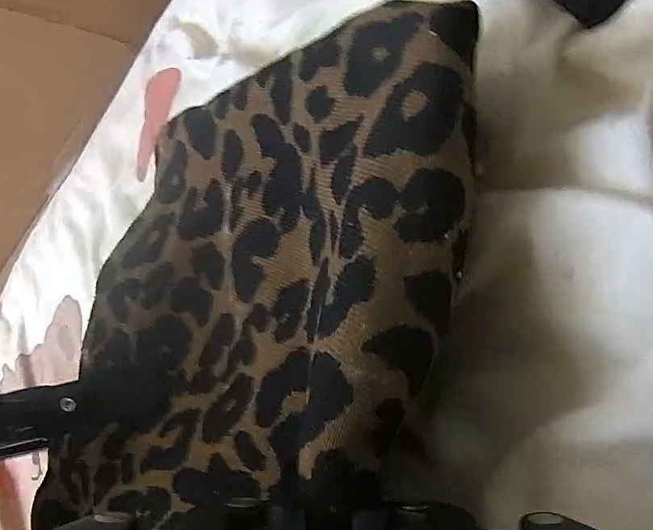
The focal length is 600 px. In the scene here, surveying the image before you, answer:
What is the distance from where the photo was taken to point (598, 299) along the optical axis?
0.12 meters

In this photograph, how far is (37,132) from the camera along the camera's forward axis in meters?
0.51

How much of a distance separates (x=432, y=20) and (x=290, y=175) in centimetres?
6.8

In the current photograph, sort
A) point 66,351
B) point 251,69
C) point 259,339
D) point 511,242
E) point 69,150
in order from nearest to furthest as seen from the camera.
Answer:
1. point 511,242
2. point 259,339
3. point 251,69
4. point 66,351
5. point 69,150

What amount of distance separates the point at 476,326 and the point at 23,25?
42.5 centimetres

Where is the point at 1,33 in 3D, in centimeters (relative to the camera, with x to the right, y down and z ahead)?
(-25.3, -18.9, 40.0)

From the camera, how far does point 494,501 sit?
13.1 centimetres

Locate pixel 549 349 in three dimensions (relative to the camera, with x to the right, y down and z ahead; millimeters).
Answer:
(50, 18, 129)

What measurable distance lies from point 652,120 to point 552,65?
40 mm

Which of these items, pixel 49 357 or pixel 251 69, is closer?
pixel 251 69

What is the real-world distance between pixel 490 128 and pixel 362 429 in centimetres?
9.6

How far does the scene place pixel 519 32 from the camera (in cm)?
16.0

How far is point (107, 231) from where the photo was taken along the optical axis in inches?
14.67

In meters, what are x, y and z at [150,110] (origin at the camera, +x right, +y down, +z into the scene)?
(-0.114, -0.102, 0.372)

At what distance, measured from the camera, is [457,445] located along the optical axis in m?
0.14

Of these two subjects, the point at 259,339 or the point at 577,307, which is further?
the point at 259,339

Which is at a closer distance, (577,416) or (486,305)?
(577,416)

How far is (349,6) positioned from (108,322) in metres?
0.16

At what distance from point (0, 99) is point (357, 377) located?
19.19 inches

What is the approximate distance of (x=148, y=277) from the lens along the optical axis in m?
0.21

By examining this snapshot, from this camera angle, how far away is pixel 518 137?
15.5 centimetres

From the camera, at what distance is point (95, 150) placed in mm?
435

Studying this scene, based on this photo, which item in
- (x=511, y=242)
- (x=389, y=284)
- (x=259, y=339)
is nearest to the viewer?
(x=389, y=284)
